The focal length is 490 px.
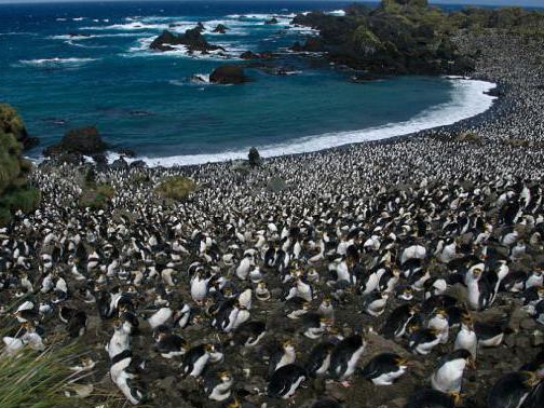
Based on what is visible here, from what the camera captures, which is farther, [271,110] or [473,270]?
[271,110]

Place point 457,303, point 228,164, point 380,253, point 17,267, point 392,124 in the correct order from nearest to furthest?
1. point 457,303
2. point 380,253
3. point 17,267
4. point 228,164
5. point 392,124

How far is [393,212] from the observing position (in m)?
20.9

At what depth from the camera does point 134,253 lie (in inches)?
690

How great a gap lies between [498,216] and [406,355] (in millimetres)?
10947

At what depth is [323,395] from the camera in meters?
7.35

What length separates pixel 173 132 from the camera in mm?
46693

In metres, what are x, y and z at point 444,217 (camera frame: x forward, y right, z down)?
(19.18, 6.55, 0.52)

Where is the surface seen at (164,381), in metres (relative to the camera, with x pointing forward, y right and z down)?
(8.10, -1.79, 2.95)

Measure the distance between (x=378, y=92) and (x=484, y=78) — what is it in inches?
729

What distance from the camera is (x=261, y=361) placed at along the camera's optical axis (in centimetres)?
875

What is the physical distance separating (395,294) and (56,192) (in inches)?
890

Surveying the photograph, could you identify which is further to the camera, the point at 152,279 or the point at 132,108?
the point at 132,108

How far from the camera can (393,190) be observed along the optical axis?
27508 millimetres

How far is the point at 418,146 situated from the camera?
129 ft

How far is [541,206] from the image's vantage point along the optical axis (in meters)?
17.7

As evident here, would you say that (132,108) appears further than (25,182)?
Yes

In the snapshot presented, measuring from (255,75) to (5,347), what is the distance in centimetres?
7322

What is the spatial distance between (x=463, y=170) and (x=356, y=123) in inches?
832

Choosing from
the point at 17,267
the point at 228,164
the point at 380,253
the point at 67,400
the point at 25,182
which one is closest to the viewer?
the point at 67,400

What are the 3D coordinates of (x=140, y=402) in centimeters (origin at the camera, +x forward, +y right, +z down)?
(751, -203, 306)

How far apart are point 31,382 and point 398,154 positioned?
1393 inches

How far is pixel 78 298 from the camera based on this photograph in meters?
13.5
